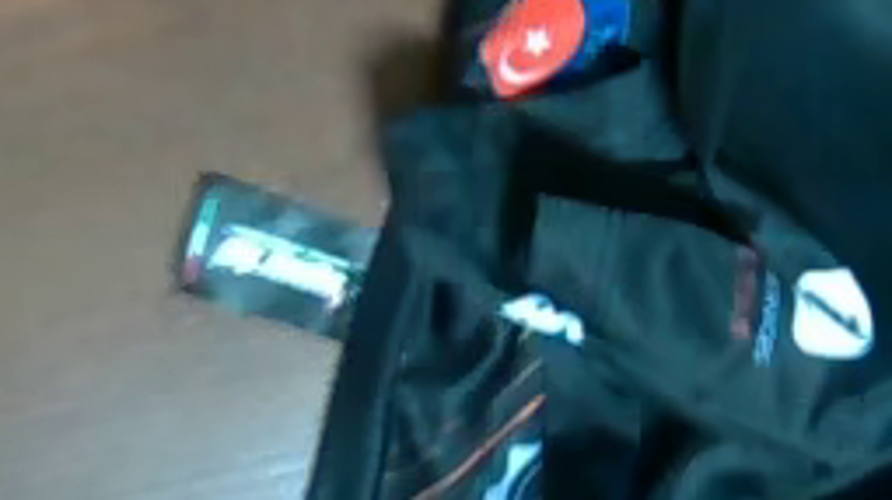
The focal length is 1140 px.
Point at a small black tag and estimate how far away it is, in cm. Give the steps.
Location: (271, 260)
Edge pixels: (187, 229), (359, 286)
Size in pixels = sqrt((359 - 187)^2 + (286 - 229)^2) = 181 px
Actual size: about 4.6 cm
Depth = focal length * actual size / size in pixels = 1140 * 4.6 / 181 = 29.0 cm
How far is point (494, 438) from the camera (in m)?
0.302
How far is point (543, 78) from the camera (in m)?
0.277
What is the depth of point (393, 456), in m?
0.300
